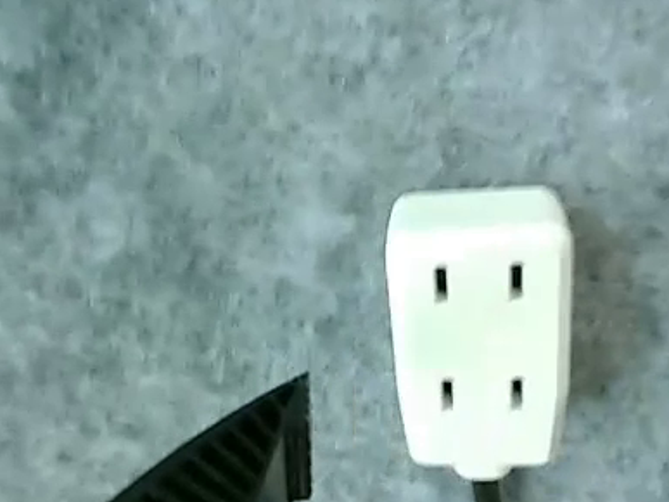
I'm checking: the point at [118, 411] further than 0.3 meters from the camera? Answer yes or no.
No.

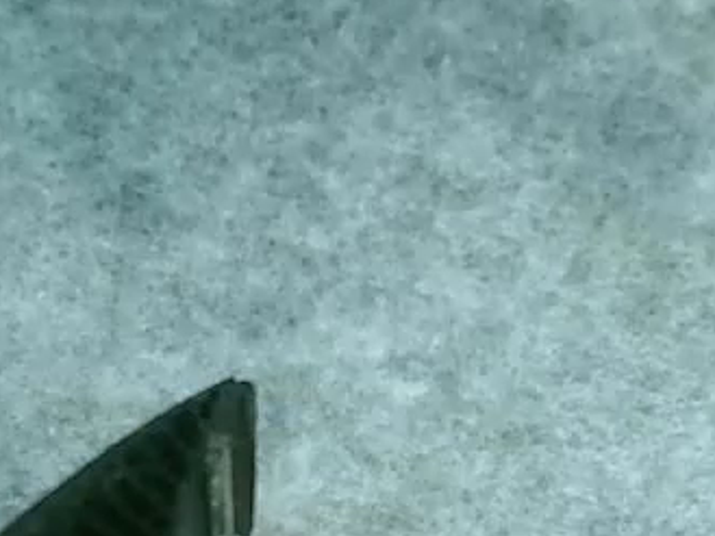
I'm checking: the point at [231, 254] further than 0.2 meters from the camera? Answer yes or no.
No.

